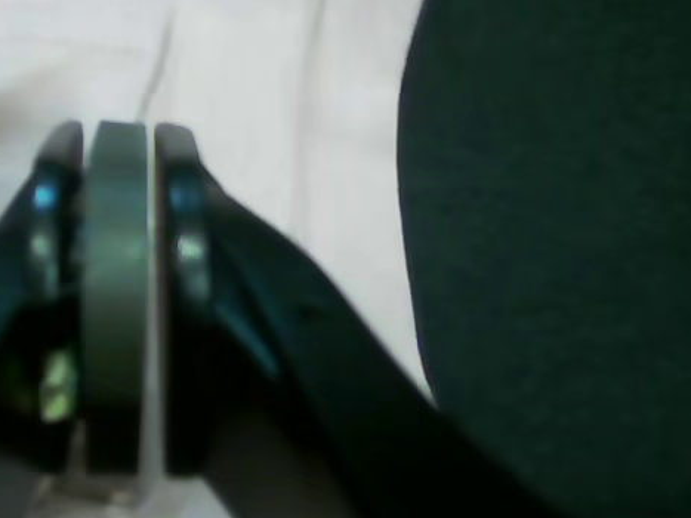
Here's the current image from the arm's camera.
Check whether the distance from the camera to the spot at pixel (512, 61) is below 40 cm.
yes
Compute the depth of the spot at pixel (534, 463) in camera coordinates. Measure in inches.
about 7.4 in
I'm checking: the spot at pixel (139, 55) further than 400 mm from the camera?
no
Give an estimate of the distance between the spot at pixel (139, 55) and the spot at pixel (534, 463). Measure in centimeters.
about 11.9 cm
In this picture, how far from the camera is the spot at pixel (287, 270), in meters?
about 0.089 m
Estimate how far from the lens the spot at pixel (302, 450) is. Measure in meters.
about 0.072 m
